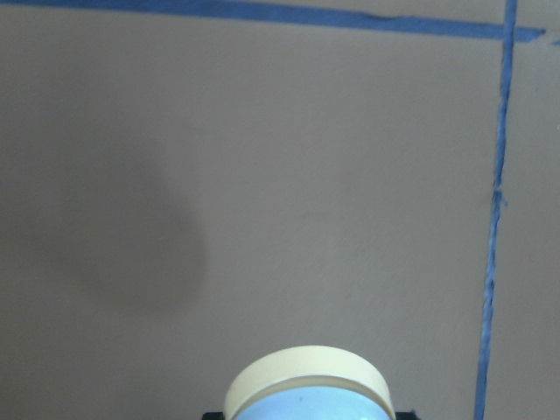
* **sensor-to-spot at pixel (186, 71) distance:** 8.8 inches
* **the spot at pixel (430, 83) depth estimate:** 10.6 inches
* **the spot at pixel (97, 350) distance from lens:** 9.2 inches
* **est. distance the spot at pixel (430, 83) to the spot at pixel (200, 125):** 6.1 inches
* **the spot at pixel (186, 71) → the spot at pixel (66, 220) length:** 4.1 inches
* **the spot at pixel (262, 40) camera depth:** 9.2 inches
